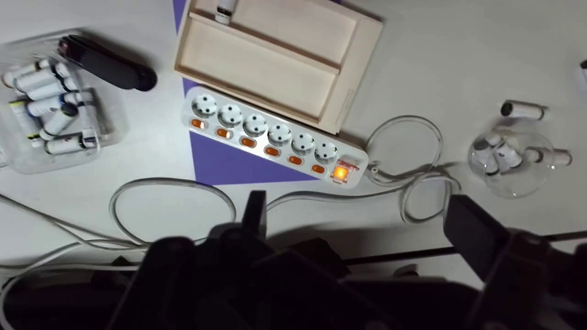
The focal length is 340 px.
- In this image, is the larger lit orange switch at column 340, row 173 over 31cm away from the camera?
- yes
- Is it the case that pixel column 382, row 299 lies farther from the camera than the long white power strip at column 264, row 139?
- no
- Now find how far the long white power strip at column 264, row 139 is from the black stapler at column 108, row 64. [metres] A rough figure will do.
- Roughly 0.26m in a straight line.
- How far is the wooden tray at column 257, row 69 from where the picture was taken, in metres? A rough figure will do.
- That's 0.55m.
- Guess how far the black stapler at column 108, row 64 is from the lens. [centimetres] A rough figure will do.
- About 51cm from the camera.
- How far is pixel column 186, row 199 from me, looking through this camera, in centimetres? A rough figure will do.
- It's about 62cm away.
